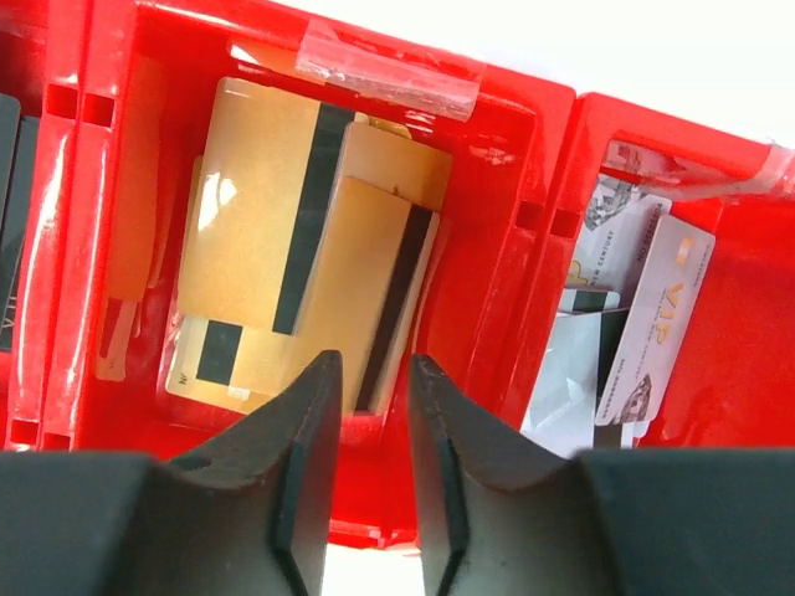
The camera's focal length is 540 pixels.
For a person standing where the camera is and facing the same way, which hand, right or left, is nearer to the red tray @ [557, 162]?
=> right
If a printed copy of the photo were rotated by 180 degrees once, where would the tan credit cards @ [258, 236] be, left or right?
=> right
